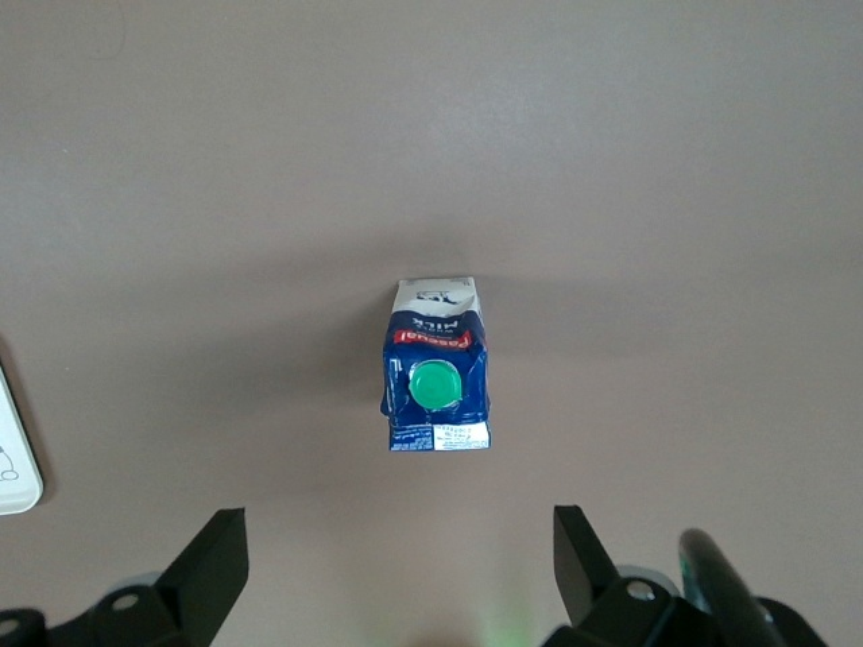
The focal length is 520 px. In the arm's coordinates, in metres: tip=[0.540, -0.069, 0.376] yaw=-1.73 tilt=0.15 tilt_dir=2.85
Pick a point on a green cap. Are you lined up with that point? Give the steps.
Green cap: pixel (436, 380)
Going straight down, the gripper lands at: (422, 326)
Error right in the picture ≈ 0.010 m
Error up in the picture ≈ -0.022 m
Picture right, in the arm's axes = (cos(yaw), sin(yaw)) = (cos(-1.73), sin(-1.73)) = (-0.159, -0.987)
Picture up, in the arm's axes = (-sin(yaw), cos(yaw)) = (0.987, -0.159)
Move = error right × picture right + error up × picture up = 0.010 × (-0.159, -0.987) + (-0.022) × (0.987, -0.159) = (-0.023, -0.006) m
Goal = tip + move = (0.540, -0.069) + (-0.023, -0.006) = (0.517, -0.075) m
Distance to move = √((-0.023)² + (-0.006)²) = 0.024 m
Lined up (within 0.02 m)? 0.024 ≥ 0.02, so no
